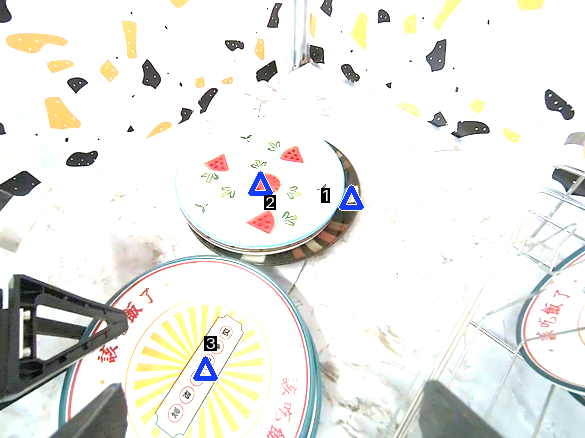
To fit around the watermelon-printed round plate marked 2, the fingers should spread 20.3 cm.
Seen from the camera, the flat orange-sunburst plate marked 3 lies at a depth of 26.6 cm.
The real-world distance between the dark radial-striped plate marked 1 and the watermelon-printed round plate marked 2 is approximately 11.3 cm.
